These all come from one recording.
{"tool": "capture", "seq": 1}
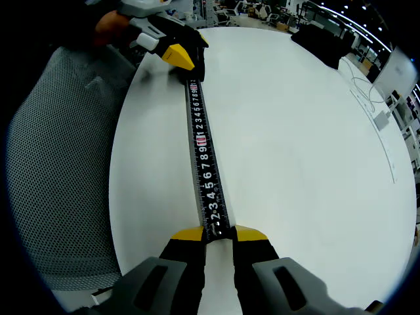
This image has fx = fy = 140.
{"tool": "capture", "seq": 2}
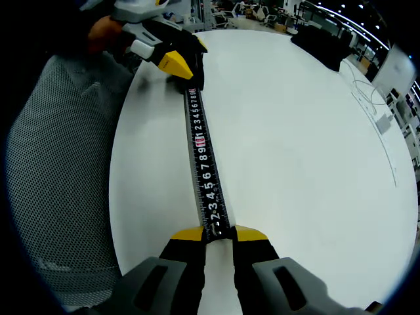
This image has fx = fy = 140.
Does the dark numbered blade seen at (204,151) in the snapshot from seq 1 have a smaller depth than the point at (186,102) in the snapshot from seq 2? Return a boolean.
True

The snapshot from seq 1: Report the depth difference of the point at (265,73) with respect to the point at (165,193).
Around 7.6 centimetres.

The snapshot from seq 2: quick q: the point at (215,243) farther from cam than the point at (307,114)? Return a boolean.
False

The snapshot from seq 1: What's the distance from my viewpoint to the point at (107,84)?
Around 18.1 centimetres.

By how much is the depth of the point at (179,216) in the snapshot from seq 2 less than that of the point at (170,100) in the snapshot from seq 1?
6.0 centimetres.

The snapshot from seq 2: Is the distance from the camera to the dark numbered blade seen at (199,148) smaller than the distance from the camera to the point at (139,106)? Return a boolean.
True

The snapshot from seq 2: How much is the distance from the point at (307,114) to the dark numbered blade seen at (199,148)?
Around 18.0 centimetres.

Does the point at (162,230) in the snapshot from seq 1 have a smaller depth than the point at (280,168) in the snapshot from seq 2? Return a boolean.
True

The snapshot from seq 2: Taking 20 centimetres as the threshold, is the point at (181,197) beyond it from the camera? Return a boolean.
False

